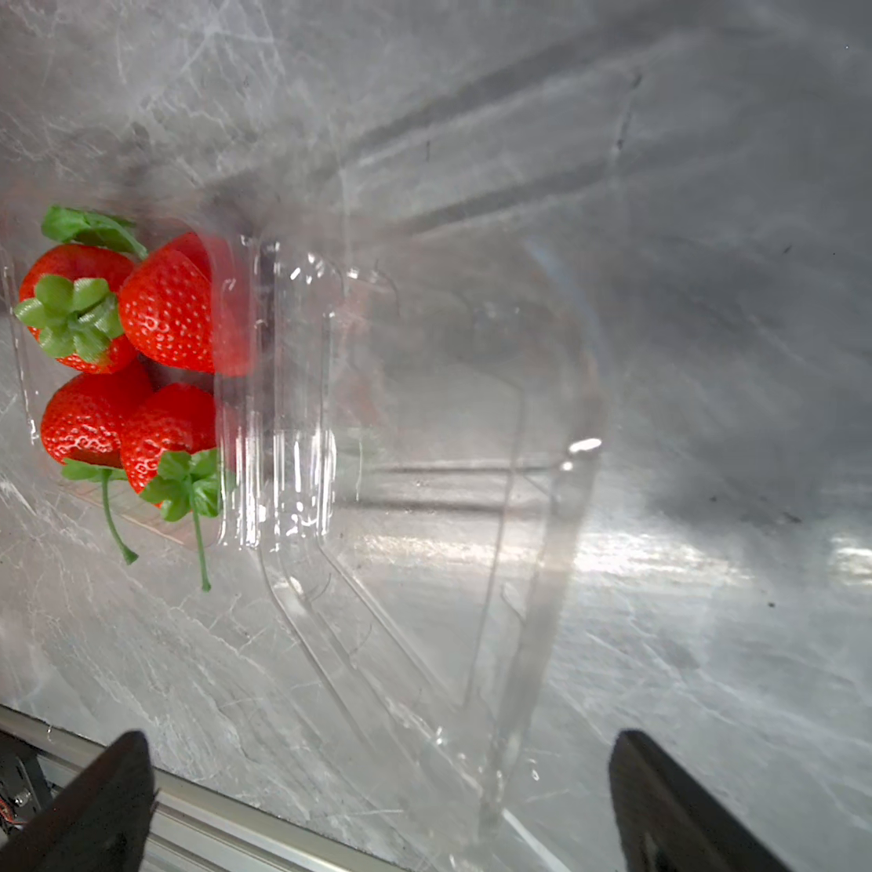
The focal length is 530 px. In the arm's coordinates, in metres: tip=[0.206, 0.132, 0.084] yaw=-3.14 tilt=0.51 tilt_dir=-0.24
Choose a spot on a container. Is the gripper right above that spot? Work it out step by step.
Container: pixel (410, 416)
Going straight down, the gripper lands at: (506, 563)
Error right in the picture ~ -0.033 m
Error up in the picture ~ 0.038 m
Picture right, in the arm's axes = (cos(yaw), sin(yaw)) = (cos(-3.14), sin(-3.14)) = (-1.000, -0.002)
Picture up, in the arm's axes = (-sin(yaw), cos(yaw)) = (0.002, -1.000)
Move = error right * picture right + error up * picture up = -0.033 * (-1.000, -0.002) + 0.038 * (0.002, -1.000) = (0.033, -0.038) m
Goal = tip + move = (0.206, 0.132) + (0.033, -0.038) = (0.239, 0.094) m
Length of the move = sqrt(0.033**2 + (-0.038)**2) = 0.050 m
Lined up (within 0.02 m)? 0.050 >= 0.02, so no
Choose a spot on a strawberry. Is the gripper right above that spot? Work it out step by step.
Strawberry: pixel (65, 308)
Going straight down, the gripper lands at: (506, 563)
Error right in the picture ~ -0.135 m
Error up in the picture ~ 0.064 m
Picture right, in the arm's axes = (cos(yaw), sin(yaw)) = (cos(-3.14), sin(-3.14)) = (-1.000, -0.002)
Picture up, in the arm's axes = (-sin(yaw), cos(yaw)) = (0.002, -1.000)
Move = error right * picture right + error up * picture up = -0.135 * (-1.000, -0.002) + 0.064 * (0.002, -1.000) = (0.135, -0.064) m
Goal = tip + move = (0.206, 0.132) + (0.135, -0.064) = (0.341, 0.068) m
Length of the move = sqrt(0.135**2 + (-0.064)**2) = 0.149 m
Lined up (within 0.02 m)? 0.149 >= 0.02, so no
